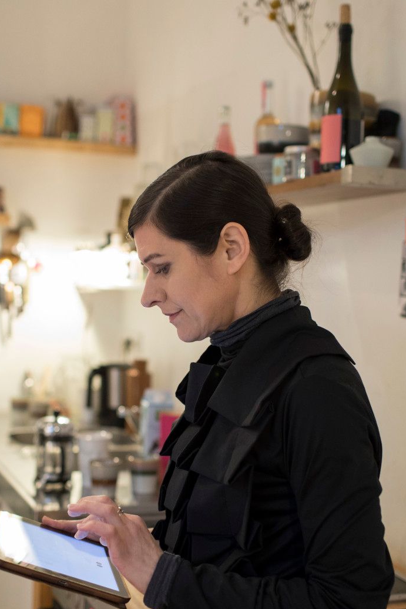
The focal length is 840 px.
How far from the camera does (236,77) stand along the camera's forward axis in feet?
9.16

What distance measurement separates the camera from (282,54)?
8.14 ft

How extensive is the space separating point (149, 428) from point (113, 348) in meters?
1.19

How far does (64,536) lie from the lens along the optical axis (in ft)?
4.31

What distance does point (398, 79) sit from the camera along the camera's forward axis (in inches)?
74.9

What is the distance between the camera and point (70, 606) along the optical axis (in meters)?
2.05

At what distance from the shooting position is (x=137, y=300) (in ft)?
12.1

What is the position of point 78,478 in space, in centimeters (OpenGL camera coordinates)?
(-38, -52, -250)

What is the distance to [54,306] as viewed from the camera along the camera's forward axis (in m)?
3.71

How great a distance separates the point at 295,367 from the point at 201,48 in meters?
2.26

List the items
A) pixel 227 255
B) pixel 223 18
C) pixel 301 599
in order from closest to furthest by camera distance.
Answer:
pixel 301 599 → pixel 227 255 → pixel 223 18

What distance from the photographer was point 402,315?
190 cm

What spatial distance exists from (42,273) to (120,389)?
0.70m

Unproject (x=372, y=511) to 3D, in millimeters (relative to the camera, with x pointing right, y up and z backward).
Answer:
(195, -238, -964)

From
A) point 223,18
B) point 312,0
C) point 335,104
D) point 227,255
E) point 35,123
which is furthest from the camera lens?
point 35,123

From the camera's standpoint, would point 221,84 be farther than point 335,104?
Yes

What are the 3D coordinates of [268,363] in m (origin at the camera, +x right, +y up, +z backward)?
(0.08, -0.08, -1.08)

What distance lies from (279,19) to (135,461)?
130cm

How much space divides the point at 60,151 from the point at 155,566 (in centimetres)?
286

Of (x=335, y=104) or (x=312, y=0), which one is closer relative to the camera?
(x=335, y=104)

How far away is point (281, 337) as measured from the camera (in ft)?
3.62

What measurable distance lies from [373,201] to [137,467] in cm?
97

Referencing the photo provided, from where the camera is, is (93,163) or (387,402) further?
(93,163)
